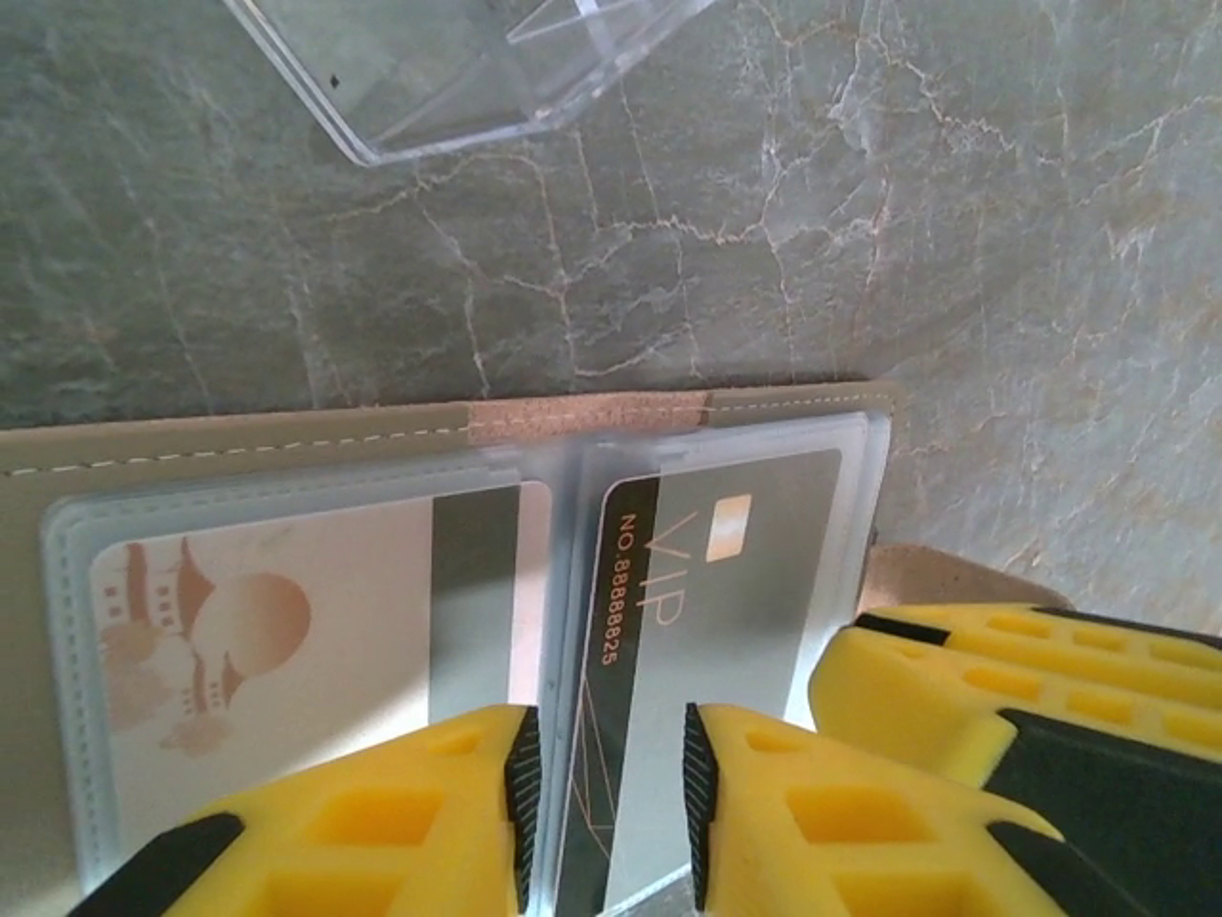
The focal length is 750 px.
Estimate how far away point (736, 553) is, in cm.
12.9
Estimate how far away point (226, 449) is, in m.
0.084
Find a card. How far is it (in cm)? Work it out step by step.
Pixel: (270, 648)
Opposite edges: (108, 700), (540, 635)
Apparent span = √((540 − 108)² + (700 − 635)²) = 437 px
Actual span ≈ 5.3 cm
Depth = focal length × actual span / apparent span = 750 × 5.3 / 437 = 9.1 cm
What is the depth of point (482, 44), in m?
0.087
